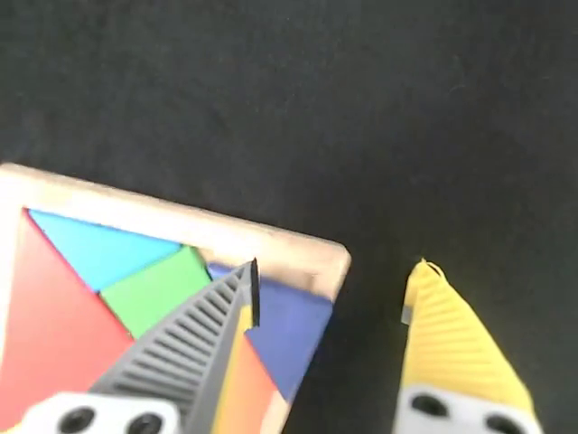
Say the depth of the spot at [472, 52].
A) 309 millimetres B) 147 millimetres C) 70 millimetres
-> B
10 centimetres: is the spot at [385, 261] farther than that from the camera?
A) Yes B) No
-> A
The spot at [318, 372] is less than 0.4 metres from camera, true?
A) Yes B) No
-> A
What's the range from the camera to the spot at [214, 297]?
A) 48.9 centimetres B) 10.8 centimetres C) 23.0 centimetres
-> B
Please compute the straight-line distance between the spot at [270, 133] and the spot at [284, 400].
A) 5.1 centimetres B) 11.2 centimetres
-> B
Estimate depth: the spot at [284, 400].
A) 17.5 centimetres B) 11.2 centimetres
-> A
